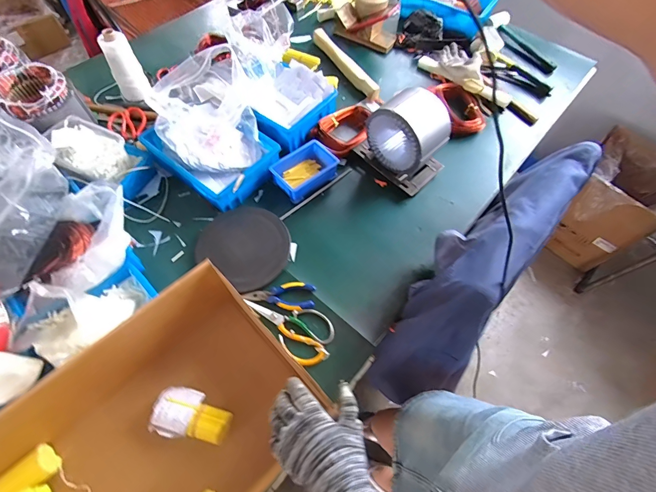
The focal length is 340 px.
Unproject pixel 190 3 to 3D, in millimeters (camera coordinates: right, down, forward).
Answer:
(-639, -1123, 1569)

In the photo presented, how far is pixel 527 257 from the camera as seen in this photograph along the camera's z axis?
617 mm

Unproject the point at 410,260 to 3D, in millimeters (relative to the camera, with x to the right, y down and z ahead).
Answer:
(186, 32, 768)

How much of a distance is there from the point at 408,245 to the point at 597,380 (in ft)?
4.115

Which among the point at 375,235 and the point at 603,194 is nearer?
the point at 375,235

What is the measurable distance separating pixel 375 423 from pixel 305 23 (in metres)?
1.206

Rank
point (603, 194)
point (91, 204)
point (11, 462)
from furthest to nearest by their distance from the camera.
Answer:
point (603, 194) → point (91, 204) → point (11, 462)

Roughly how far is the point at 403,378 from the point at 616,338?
1296 millimetres

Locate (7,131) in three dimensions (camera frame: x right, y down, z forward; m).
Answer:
(-0.490, -0.175, 0.518)

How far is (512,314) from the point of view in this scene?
1.490 m

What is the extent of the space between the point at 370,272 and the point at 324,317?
0.154 m

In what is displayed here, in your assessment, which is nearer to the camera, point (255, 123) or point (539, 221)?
point (539, 221)

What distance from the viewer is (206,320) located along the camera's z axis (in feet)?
1.894

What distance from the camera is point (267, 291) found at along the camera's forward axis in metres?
0.681

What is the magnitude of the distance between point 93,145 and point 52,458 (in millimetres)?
585

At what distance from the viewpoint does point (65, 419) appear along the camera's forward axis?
54.3cm

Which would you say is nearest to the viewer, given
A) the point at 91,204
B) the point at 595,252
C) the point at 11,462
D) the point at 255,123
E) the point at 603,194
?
the point at 11,462

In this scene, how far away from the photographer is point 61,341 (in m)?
0.521

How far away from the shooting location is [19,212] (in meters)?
0.547

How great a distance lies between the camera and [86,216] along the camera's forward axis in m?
0.660

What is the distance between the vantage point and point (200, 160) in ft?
2.479

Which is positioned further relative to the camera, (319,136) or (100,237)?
(319,136)

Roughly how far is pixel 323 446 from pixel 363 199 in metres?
0.568
